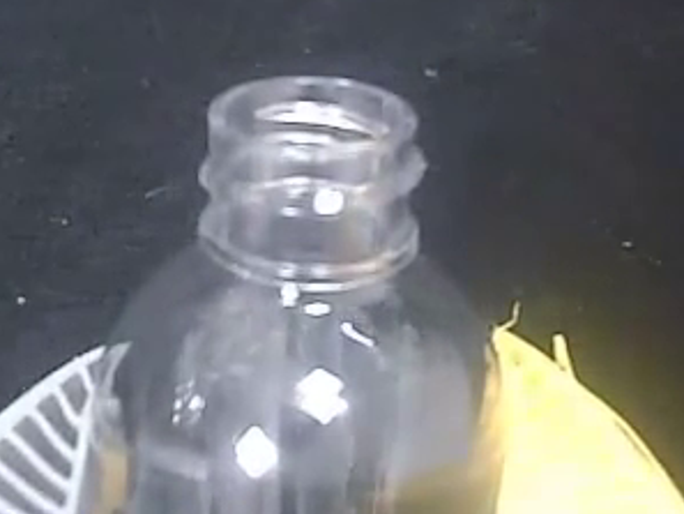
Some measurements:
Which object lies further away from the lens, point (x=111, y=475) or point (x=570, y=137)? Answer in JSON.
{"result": "point (x=570, y=137)"}
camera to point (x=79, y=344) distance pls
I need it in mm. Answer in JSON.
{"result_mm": 157}
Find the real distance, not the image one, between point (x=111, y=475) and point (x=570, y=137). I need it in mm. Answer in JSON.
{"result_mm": 94}
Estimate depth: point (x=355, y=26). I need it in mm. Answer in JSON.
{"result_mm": 160}
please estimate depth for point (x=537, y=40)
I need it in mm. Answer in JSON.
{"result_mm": 165}
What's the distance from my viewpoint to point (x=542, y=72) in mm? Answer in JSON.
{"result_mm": 166}
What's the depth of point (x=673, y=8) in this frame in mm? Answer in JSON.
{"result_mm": 168}
